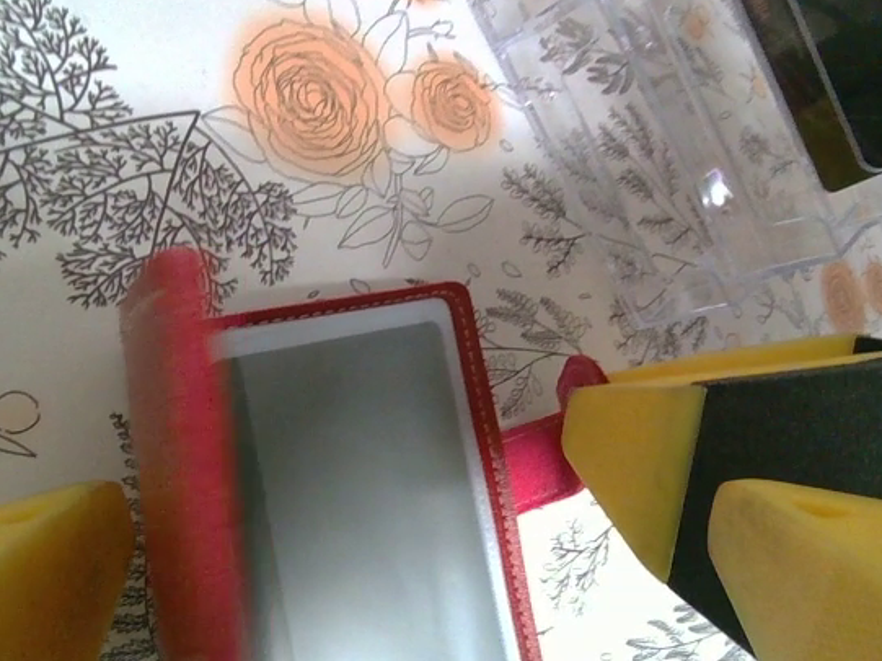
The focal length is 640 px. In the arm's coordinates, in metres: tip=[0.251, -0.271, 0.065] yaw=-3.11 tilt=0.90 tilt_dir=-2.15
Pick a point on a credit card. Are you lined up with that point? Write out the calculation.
Credit card: pixel (843, 28)
Where the gripper would land, going straight down: (324, 489)
Gap right in the image: about 0.126 m
Gap up in the image: about 0.119 m
Image right, in the arm's axes = (cos(yaw), sin(yaw)) = (cos(-3.11), sin(-3.11)) = (-1.000, -0.032)
Image up, in the arm's axes = (-sin(yaw), cos(yaw)) = (0.032, -1.000)
Move = gap right * image right + gap up * image up = 0.126 * (-1.000, -0.032) + 0.119 * (0.032, -1.000) = (-0.122, -0.123) m
Goal = tip + move = (0.251, -0.271) + (-0.122, -0.123) = (0.129, -0.394) m
Length of the move = sqrt((-0.122)^2 + (-0.123)^2) = 0.173 m
Lined up (within 0.02 m)? 0.173 >= 0.02, so no
